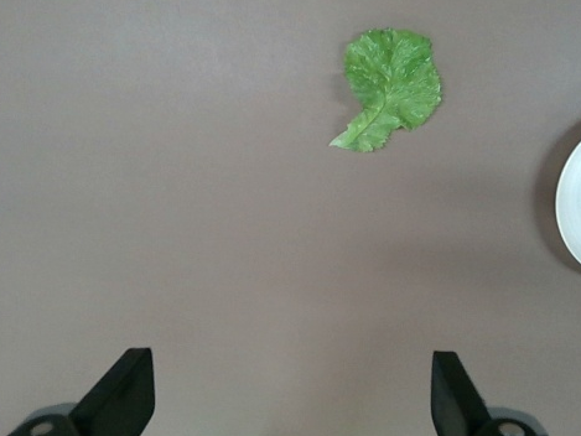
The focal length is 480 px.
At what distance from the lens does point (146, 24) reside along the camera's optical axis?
607 mm

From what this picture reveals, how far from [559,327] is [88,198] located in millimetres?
666

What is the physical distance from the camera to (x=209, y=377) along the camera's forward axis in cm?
71.6

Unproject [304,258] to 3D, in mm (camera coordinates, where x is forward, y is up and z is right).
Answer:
(654, -54, 19)

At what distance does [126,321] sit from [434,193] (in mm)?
468

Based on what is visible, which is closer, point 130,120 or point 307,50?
point 307,50

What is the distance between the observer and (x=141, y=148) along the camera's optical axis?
25.43 inches

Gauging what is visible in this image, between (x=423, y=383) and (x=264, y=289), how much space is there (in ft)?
0.857

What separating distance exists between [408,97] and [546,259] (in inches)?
11.16

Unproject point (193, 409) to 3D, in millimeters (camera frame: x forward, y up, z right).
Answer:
(733, -284, -142)

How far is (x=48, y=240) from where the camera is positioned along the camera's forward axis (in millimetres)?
696

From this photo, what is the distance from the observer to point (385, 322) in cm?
66.2

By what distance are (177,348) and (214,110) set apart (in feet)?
1.131

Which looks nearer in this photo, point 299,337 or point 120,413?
point 120,413

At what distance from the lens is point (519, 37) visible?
553mm

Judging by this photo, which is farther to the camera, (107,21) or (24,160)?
(24,160)

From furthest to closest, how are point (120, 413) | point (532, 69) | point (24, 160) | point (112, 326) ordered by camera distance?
point (112, 326) → point (24, 160) → point (532, 69) → point (120, 413)

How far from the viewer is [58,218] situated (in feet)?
2.249

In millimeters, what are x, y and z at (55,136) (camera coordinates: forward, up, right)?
(658, 109, -314)

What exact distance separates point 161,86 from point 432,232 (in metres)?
0.401

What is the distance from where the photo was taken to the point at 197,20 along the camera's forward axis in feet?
1.959

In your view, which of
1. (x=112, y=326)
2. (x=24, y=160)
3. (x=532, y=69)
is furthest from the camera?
(x=112, y=326)

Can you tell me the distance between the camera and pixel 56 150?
0.662 metres
